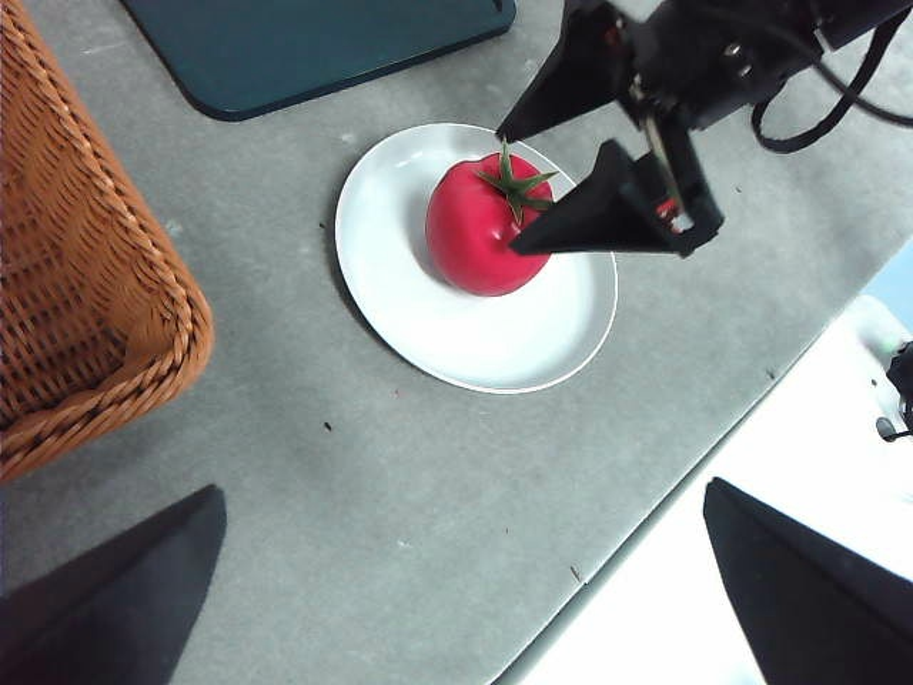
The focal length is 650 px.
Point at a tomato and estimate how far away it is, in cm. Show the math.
Location: (487, 199)
Edges: (484, 294), (491, 156)
Apparent size = sqrt((491 - 484)^2 + (294 - 156)^2) = 138 px
Real size ≈ 7.9 cm
Distance = focal length * real size / apparent size = 650 * 7.9 / 138 = 37.2 cm
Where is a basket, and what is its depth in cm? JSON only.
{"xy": [106, 320], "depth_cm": 31.4}
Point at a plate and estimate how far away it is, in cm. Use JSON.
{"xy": [521, 341], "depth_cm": 40.4}
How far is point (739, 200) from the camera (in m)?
0.54
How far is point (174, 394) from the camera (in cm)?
26.9
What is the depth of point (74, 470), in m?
0.30
